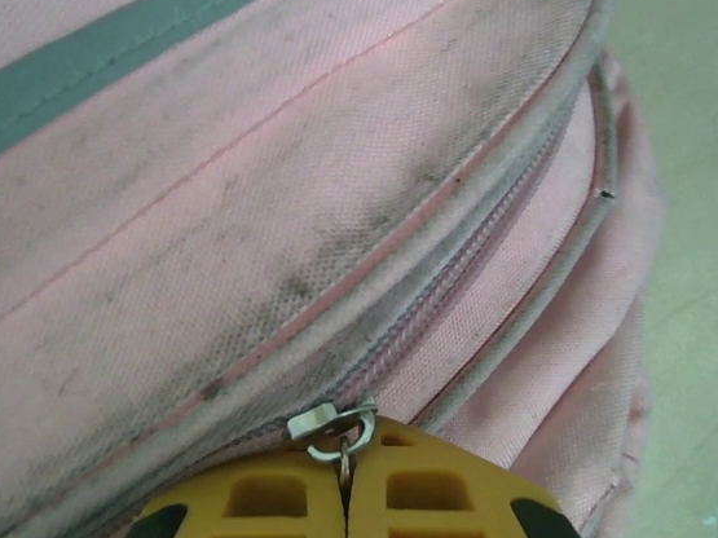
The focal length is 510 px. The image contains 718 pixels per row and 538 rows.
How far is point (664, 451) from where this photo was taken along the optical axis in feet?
0.670

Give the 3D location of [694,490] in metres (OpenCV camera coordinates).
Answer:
(0.132, 0.087, 0.204)

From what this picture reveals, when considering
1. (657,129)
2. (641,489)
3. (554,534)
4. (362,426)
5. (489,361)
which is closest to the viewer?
(554,534)

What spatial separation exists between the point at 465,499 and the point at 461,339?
4.3cm

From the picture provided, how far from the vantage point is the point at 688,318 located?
220mm

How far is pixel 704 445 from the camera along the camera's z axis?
0.209m

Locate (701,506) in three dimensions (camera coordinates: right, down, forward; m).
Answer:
(0.134, 0.093, 0.203)

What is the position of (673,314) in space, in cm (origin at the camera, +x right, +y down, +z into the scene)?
(13.4, 2.0, 21.9)

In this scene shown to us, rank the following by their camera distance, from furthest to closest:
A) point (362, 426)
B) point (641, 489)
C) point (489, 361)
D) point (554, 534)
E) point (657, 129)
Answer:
point (657, 129)
point (641, 489)
point (489, 361)
point (362, 426)
point (554, 534)

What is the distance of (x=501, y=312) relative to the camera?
111 millimetres

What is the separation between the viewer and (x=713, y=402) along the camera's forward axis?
21.4 centimetres

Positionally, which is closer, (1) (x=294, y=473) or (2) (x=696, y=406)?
(1) (x=294, y=473)

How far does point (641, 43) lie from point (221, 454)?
271mm

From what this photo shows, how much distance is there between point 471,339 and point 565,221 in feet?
0.126

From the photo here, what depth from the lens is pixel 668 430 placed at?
20.7cm

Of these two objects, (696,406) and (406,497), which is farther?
(696,406)

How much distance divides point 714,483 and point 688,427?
23 mm

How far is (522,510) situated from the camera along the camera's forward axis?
6.2 cm

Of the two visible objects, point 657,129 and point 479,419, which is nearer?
point 479,419

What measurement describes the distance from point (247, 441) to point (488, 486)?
3.5 cm

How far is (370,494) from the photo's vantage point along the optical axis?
0.066 metres

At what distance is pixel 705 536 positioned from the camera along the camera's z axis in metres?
0.201

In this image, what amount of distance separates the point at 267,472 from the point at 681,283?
216mm
